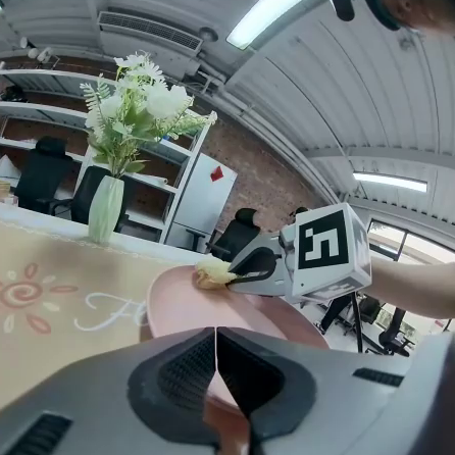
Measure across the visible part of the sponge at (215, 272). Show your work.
Physical size ≈ 5.9 cm
Edge pixels: (196, 272), (232, 272)
Size in pixels = 232 - 196 = 36 px
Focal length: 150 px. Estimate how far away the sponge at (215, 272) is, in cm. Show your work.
Distance = focal length × physical size / size in pixels = 150 × 5.9 / 36 = 24.6 cm
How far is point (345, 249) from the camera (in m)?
0.105
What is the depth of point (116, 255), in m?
0.251
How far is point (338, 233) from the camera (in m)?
0.114
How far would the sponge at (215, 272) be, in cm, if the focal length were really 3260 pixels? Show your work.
Distance = focal length × physical size / size in pixels = 3260 × 5.9 / 36 = 534.3 cm
